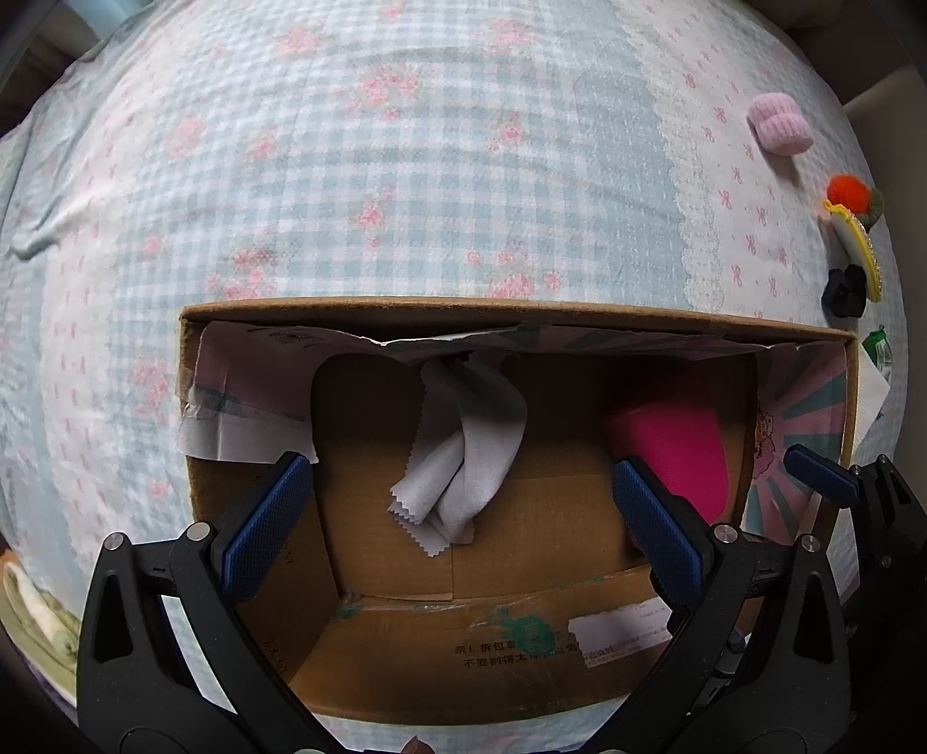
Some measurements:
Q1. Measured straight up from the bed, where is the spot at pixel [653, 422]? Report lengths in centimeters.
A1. 4 cm

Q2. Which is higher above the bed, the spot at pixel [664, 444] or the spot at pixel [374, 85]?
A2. the spot at pixel [664, 444]

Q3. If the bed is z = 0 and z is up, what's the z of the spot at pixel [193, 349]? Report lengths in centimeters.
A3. 10 cm

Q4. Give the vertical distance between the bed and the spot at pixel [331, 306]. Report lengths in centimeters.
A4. 10 cm

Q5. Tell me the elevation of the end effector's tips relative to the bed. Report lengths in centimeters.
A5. 6 cm

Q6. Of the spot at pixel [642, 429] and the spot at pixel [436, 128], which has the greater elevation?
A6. the spot at pixel [642, 429]

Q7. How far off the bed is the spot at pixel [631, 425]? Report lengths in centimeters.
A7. 4 cm

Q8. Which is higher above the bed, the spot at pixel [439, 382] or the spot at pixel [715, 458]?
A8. the spot at pixel [715, 458]

